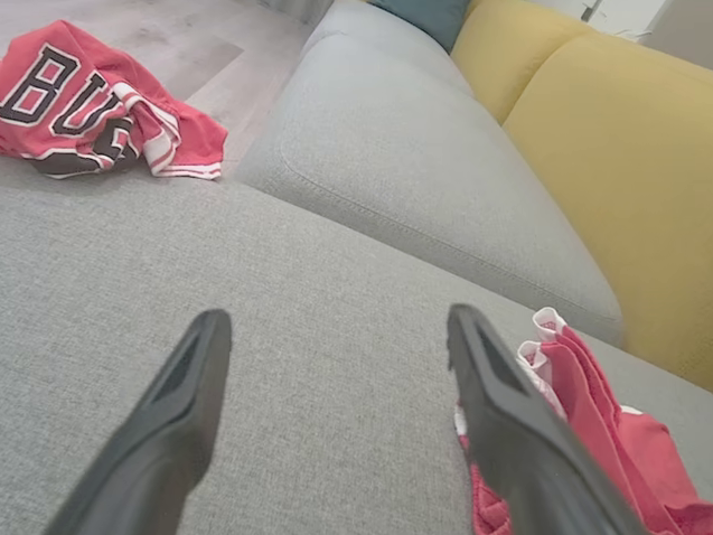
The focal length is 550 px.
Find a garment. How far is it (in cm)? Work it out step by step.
Location: (61, 105)
Endpoints: (45, 173), (47, 26)
Apparent size = sqrt((47 - 45)^2 + (173 - 26)^2) = 147 px
True size: about 9.3 cm
Depth = focal length * true size / apparent size = 550 * 9.3 / 147 = 34.8 cm
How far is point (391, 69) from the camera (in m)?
1.26
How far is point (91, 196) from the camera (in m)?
0.35
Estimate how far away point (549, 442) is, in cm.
7.3
